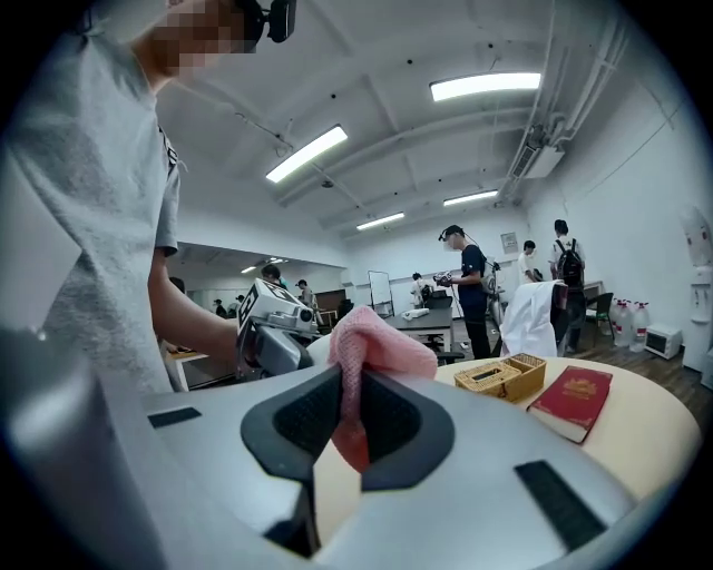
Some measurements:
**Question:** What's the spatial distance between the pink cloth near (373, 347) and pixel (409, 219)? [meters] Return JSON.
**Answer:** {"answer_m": 5.20}

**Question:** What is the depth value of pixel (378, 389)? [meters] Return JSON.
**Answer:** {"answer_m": 0.08}

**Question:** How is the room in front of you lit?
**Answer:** The room is lit by bright rectangular lights on the ceiling.

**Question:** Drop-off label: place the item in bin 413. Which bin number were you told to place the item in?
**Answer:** The item should go in bin 413.

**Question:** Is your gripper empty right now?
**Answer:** No, it is holding a pink cloth.

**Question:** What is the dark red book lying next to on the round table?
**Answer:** The dark red book is next to a woven basket.

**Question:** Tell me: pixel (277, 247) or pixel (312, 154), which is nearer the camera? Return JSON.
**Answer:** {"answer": "pixel (312, 154)"}

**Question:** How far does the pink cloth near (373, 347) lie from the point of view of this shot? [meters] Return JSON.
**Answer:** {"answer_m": 0.10}

